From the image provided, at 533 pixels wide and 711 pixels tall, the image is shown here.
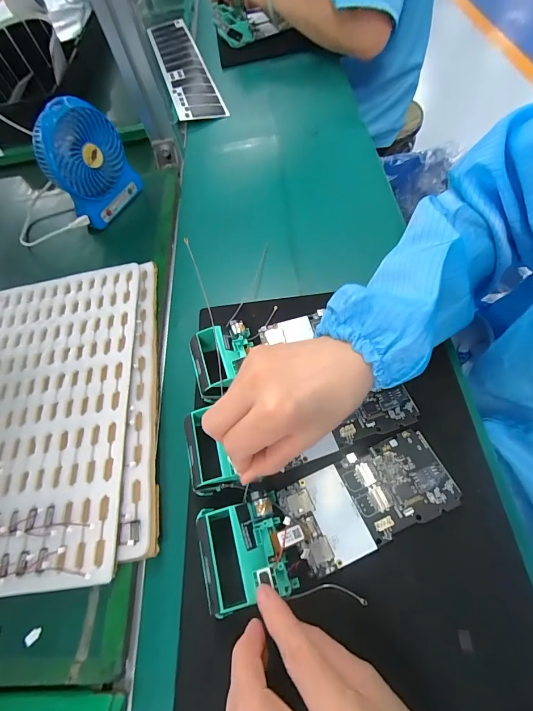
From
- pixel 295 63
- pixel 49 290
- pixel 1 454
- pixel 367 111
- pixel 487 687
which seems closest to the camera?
pixel 487 687

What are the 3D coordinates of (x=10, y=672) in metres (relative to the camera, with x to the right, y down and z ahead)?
(-0.181, 0.224, 0.245)

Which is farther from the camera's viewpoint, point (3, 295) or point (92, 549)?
point (3, 295)

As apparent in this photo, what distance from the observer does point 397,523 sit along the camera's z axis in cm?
26.5

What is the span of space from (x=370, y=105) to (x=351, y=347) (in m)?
0.756

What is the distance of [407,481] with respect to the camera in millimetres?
277

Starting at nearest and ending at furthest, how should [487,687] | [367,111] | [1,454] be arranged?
[487,687], [1,454], [367,111]

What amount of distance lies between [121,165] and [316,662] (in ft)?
1.813

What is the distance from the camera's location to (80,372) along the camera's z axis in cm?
34.4

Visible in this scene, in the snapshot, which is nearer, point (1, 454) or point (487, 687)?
point (487, 687)

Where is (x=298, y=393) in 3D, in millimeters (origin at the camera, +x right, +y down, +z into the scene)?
(20, 23, 213)

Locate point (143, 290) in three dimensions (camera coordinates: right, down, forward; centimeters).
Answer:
(-14.2, -7.5, 40.2)

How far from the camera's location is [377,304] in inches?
8.96

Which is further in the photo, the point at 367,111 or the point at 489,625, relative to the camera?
the point at 367,111

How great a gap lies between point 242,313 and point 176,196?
0.235 meters

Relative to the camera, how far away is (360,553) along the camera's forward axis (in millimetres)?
257

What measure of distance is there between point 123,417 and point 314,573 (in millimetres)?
205

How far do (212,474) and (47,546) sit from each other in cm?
13.9

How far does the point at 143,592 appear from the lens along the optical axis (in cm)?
26.3

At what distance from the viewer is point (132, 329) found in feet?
1.187

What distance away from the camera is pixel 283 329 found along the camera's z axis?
364mm

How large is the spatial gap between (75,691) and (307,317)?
13.66 inches

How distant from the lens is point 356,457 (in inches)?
11.44
